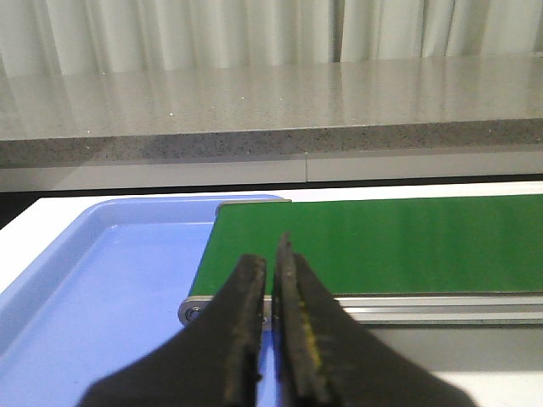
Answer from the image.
Looking at the spot at pixel (335,321) and the spot at pixel (336,170), the camera sits closer to the spot at pixel (335,321).
From the spot at pixel (336,170) to the spot at pixel (488,211) it is 9.9 in.
The depth of the spot at pixel (311,164) is 24.2 in.
